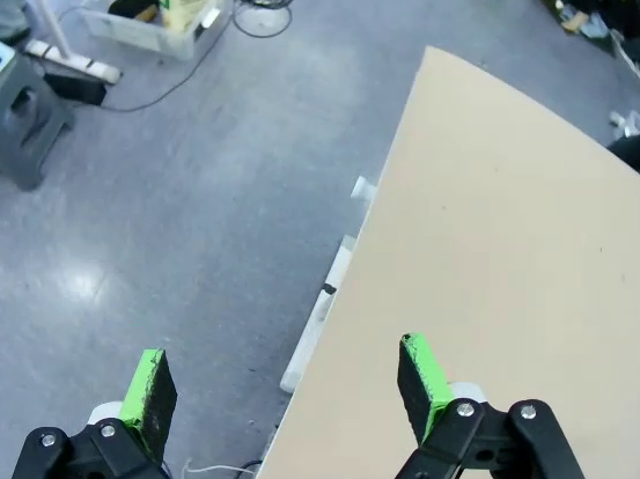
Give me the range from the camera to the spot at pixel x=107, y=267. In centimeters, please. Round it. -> 128 cm
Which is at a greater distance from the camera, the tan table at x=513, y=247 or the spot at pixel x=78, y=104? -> the spot at pixel x=78, y=104
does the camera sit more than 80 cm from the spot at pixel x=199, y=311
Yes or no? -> yes
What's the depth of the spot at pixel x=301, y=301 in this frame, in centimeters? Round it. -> 132 cm
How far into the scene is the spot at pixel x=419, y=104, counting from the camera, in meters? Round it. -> 0.48 m
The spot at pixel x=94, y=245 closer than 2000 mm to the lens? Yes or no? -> yes
